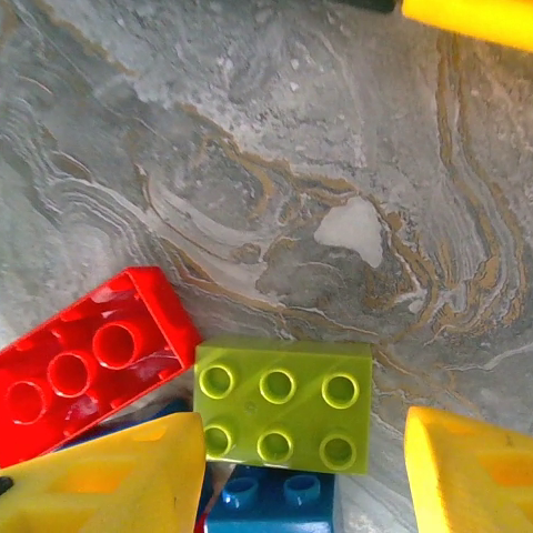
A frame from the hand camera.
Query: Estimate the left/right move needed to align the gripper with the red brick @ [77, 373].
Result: left 6.4 centimetres
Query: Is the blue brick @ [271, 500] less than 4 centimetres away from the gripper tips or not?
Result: yes
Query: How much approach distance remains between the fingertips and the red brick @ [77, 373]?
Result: 2.8 centimetres
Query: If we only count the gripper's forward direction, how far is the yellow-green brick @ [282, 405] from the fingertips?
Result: 1.8 centimetres
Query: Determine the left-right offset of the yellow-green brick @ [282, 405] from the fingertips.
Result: left 0.6 centimetres
